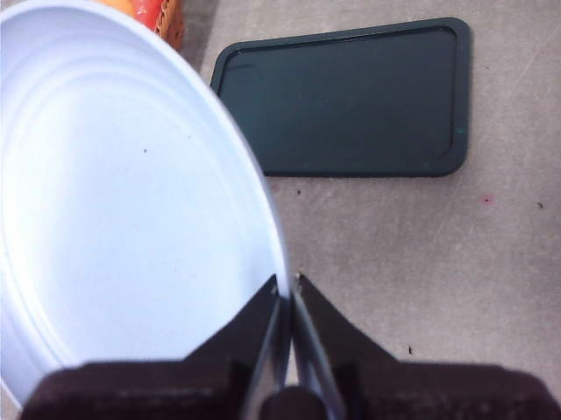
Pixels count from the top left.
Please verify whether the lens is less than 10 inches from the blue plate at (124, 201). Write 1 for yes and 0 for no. 1
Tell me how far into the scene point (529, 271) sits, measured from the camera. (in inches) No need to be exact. 12 inches, roughly.
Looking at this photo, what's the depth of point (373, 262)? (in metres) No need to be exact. That's 0.33 metres.
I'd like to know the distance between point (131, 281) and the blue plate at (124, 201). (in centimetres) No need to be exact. Just about 4 centimetres.
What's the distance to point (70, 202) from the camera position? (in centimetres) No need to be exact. 18 centimetres.
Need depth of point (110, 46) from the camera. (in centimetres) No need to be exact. Its depth is about 14 centimetres.
